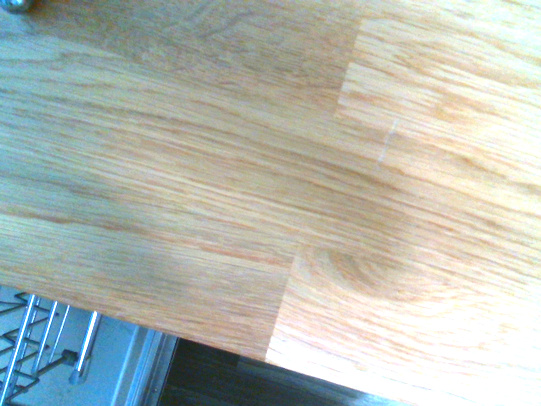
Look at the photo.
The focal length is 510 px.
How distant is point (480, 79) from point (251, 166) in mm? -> approximately 106 mm
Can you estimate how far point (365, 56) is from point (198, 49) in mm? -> approximately 73 mm
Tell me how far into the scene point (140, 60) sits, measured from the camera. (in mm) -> approximately 225 mm
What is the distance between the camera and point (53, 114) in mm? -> approximately 225 mm
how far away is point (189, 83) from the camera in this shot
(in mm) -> approximately 224 mm
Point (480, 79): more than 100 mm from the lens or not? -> yep
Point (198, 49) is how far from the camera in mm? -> approximately 225 mm
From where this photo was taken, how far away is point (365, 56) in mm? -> approximately 224 mm
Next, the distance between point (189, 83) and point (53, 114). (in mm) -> approximately 60 mm
